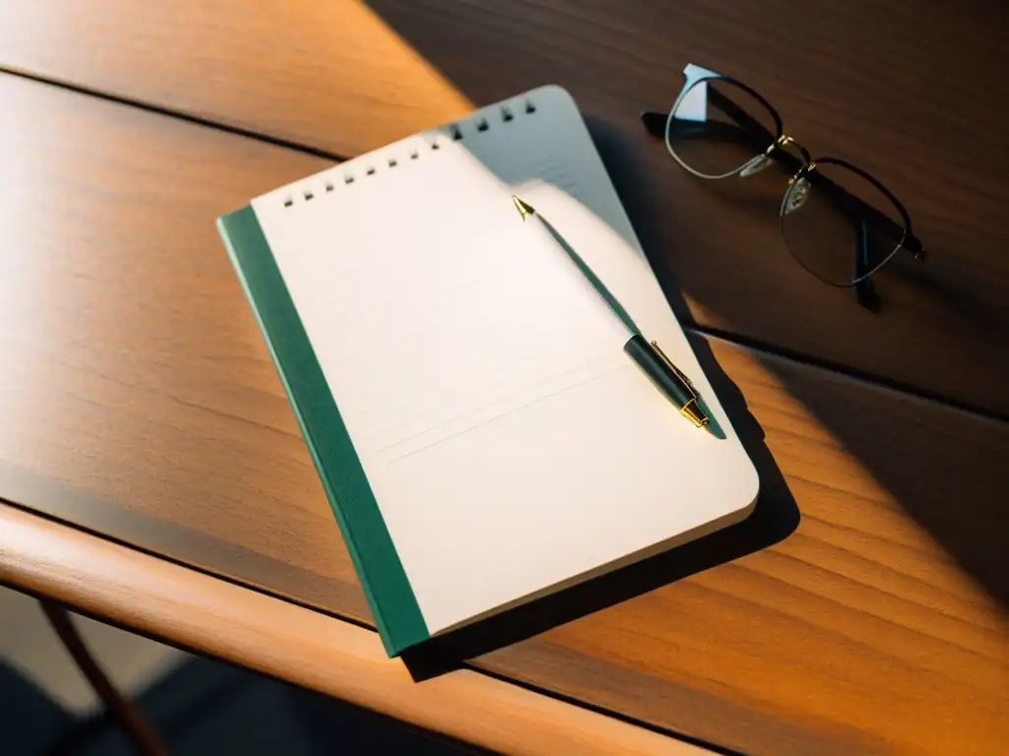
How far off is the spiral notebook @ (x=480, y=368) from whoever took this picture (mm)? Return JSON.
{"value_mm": 653}
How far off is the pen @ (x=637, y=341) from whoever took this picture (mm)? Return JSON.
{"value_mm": 648}
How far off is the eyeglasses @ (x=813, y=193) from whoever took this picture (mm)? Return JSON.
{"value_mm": 702}
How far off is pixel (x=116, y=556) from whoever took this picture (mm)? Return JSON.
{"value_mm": 641}
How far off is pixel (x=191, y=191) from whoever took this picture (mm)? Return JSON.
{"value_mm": 702}
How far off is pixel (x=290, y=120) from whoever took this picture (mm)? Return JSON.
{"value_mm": 718}
